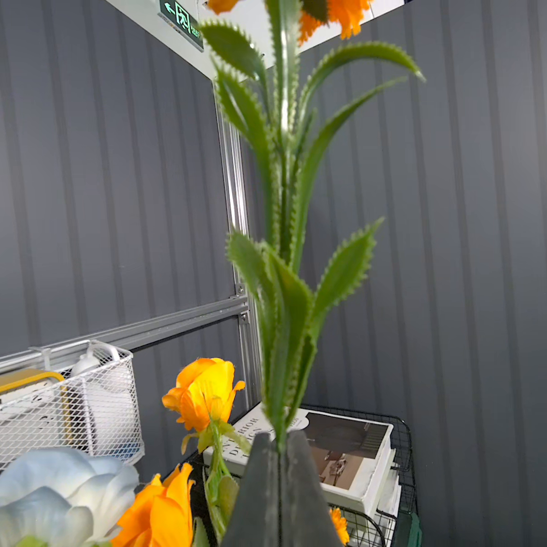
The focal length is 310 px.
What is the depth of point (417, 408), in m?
0.557
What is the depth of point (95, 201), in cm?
42.7
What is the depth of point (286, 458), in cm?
8.2
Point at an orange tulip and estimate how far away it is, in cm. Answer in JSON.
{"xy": [200, 397], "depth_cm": 28.2}
